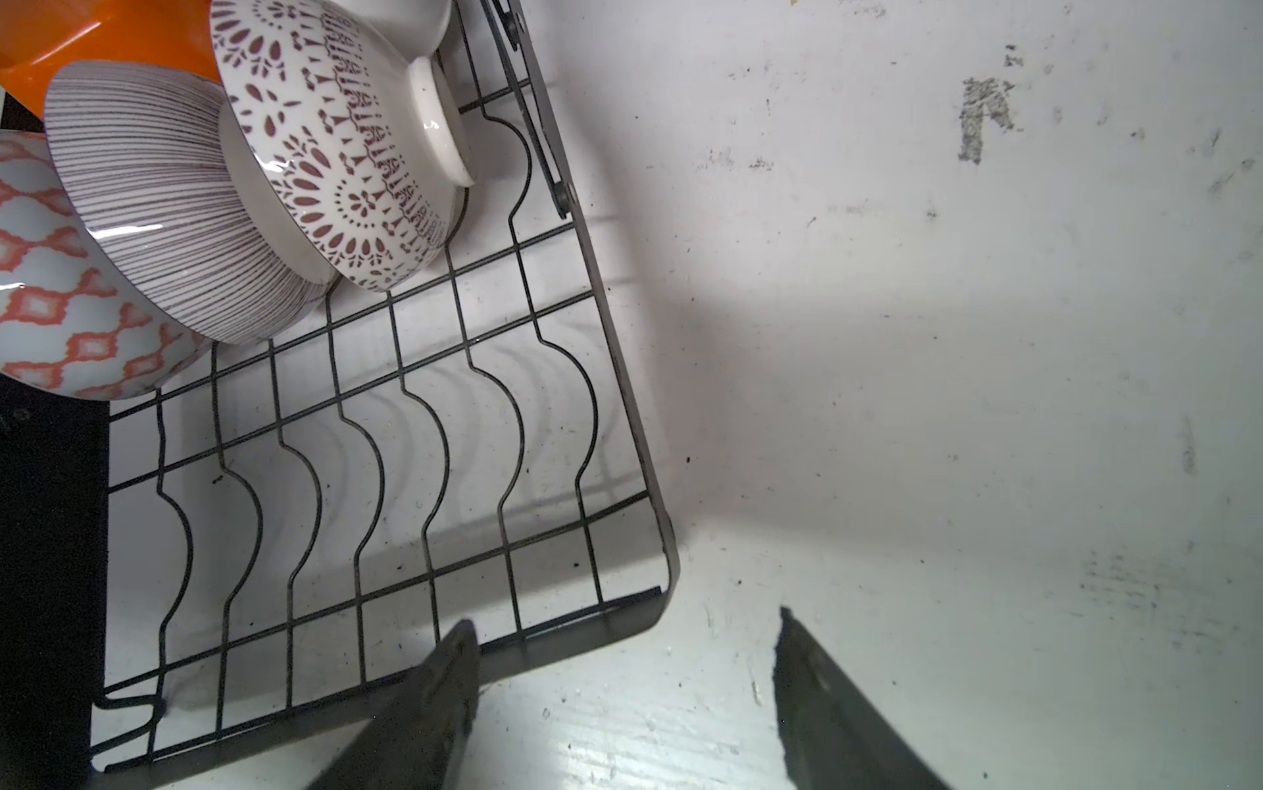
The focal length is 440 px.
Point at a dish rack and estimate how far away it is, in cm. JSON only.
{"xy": [375, 478], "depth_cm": 22.1}
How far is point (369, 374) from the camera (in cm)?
23.2
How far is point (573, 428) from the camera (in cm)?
21.4
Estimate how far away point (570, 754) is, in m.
0.19
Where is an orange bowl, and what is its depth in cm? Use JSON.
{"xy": [173, 45], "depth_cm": 21.0}
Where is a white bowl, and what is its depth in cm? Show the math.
Pixel: (348, 119)
Endpoints: (260, 165), (441, 72)
Size in the image = √((441 - 260)² + (165 - 72)²) = 203 px
True size ≈ 7.6 cm
Distance from the camera = focal length · true size / size in the image = 440 · 7.6 / 203 = 16.5 cm
